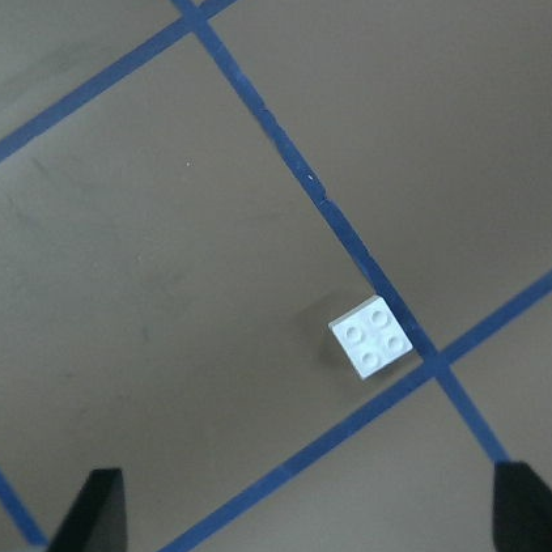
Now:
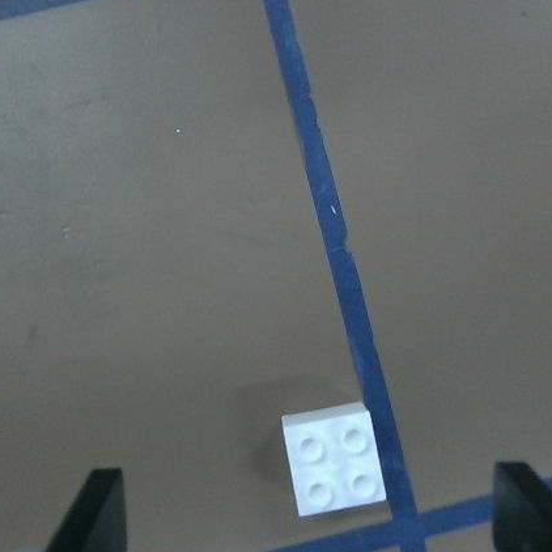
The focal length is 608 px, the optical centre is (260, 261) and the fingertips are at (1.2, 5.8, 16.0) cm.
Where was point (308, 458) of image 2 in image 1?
[354, 340]
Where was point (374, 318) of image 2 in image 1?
[363, 237]
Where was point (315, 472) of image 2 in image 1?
[362, 347]
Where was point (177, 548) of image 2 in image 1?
[292, 434]
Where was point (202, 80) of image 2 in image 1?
[190, 124]
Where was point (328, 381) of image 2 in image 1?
[349, 289]
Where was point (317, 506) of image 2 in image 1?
[371, 367]
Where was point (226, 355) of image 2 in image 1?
[276, 298]
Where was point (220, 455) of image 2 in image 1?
[297, 364]
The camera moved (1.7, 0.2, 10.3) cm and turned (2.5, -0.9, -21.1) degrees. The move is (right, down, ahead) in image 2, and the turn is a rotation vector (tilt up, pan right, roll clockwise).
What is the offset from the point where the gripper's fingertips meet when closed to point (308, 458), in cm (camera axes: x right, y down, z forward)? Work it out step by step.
Same point in image 1: (354, 340)
Lens distortion: small
Without the rotation = (354, 340) rotated by (-2.5, 0.9, 21.1) degrees = (324, 397)
Shift in y = 397 - 458 = -61 px
Pixels from centre = 397 - 261 = 136 px
Depth = (focal length · move down - pixels from centre · move ahead) / shift = (608 · 0.2 - 136 · 10.3) / (-61) = (121.6 - 1400.8) / (-61) = -1279.2 / (-61) = 21.0 cm
Right of the camera = (x - centre x) · depth / focal length = (308 - 260) · 21.0 / 608 = 1.7 cm
Down from the camera = (y - centre y) · depth / focal length = (458 - 261) · 21.0 / 608 = 6.8 cm
From the fingertips = (right, down, depth) - fingertips = (1.7, 6.8, 21.0) - (1.2, 5.8, 16.0) = (0.5, 1.0, 5.0) cm
Between the fingers? no
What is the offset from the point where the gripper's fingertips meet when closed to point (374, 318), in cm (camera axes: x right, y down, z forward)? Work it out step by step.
Same point in image 1: (363, 237)
Lens distortion: small, but there's too little parallax to triangulate reliably
Depth by eye ≈ 23.8 cm
Right of the camera = (x - centre x) · depth / focal length = (374 - 260) · 23.8 / 608 = 4.5 cm
Down from the camera = (y - centre y) · depth / focal length = (318 - 261) · 23.8 / 608 = 2.2 cm
From the fingertips = (right, down, depth) - fingertips = (4.5, 2.2, 23.8) - (1.2, 5.8, 16.0) = (3.3, -3.6, 7.8) cm
Between the fingers? no
